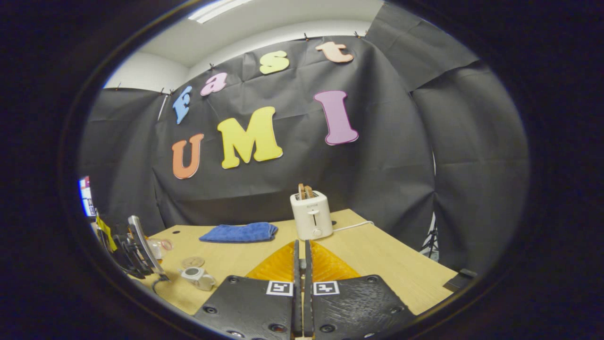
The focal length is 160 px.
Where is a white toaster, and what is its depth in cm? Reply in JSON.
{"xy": [311, 208], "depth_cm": 51.2}
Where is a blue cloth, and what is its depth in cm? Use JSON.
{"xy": [258, 232], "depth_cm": 63.8}
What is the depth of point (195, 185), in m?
0.850
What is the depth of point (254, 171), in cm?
80.0
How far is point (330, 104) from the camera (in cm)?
68.5
